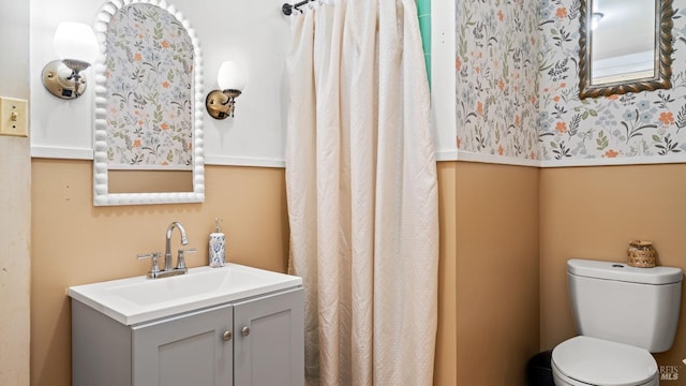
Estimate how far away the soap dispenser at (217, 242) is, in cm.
182.0
